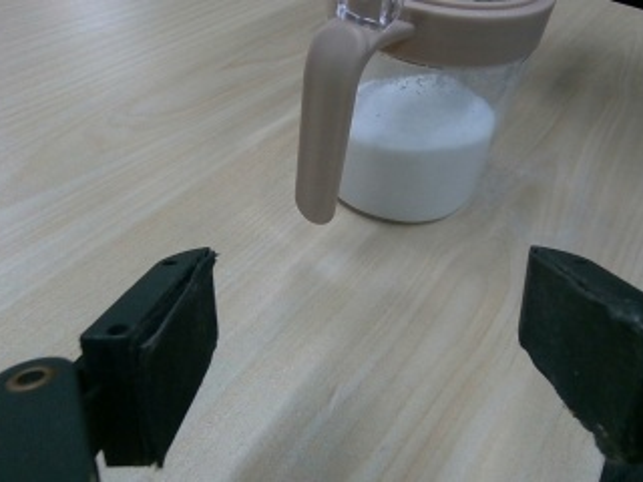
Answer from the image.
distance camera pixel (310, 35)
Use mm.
approx. 322 millimeters

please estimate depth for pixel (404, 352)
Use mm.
approx. 157 millimeters

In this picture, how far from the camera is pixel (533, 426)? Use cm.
approx. 14.2 centimeters

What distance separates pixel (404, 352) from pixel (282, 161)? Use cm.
approx. 11.5 centimeters

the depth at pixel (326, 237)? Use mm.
approx. 191 millimeters

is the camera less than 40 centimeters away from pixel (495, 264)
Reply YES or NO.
YES

